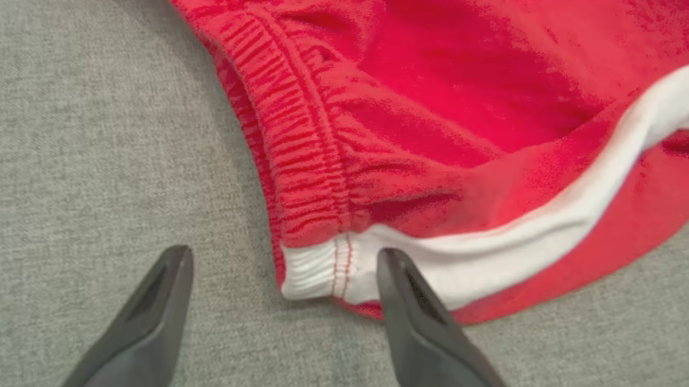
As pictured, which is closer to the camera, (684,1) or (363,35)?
(363,35)

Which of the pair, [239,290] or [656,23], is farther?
[656,23]

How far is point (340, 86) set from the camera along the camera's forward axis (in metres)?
0.12

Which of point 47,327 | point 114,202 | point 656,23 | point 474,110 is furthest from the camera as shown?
point 656,23

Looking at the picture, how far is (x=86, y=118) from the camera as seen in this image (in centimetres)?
13.7

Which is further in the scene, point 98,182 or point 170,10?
point 170,10

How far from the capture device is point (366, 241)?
11.6cm

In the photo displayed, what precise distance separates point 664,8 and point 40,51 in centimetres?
22.6

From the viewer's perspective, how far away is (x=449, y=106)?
0.16 metres

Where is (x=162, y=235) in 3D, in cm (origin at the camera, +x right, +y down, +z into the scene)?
(-5.2, 1.2, 12.6)

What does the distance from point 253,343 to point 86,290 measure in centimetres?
4.8

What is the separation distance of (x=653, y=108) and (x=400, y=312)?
106 millimetres

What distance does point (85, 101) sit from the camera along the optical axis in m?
0.14

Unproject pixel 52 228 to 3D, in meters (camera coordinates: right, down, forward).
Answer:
(-0.082, 0.009, 0.118)

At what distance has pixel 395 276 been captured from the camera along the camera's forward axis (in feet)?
0.31

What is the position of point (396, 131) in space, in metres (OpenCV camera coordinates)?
(0.013, -0.016, 0.124)

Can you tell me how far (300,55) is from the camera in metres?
0.12

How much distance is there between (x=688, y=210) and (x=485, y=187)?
10.0 cm

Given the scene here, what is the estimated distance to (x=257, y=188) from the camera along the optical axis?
142 millimetres

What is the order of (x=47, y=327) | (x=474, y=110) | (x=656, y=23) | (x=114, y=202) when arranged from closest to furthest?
1. (x=47, y=327)
2. (x=114, y=202)
3. (x=474, y=110)
4. (x=656, y=23)

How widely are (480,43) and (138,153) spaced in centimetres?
11.2

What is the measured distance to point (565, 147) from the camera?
0.484 ft

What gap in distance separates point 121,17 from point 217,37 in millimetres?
58
